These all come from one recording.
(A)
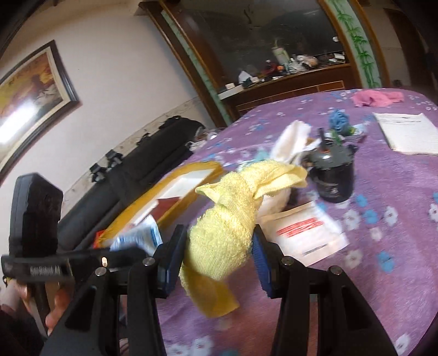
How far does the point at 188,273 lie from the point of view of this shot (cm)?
10.1 cm
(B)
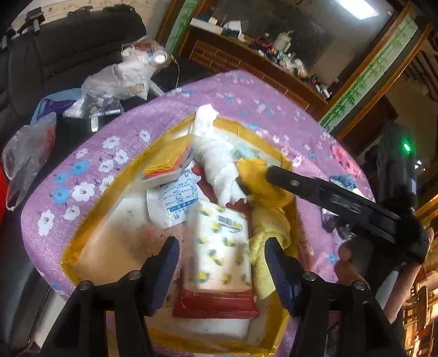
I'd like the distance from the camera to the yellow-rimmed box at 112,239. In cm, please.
13.1 cm
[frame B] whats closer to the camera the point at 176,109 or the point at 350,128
the point at 176,109
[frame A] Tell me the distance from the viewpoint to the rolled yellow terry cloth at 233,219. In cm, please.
10.2 cm
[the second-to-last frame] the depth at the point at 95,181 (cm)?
106.9 cm
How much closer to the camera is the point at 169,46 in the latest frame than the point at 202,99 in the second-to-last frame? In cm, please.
36.8 cm
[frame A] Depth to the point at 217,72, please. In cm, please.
132.8 cm
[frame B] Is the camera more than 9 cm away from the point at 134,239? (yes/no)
yes
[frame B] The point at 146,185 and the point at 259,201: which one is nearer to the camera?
the point at 146,185
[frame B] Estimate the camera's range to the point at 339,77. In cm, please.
96.5 cm
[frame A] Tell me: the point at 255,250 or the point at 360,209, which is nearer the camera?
the point at 255,250
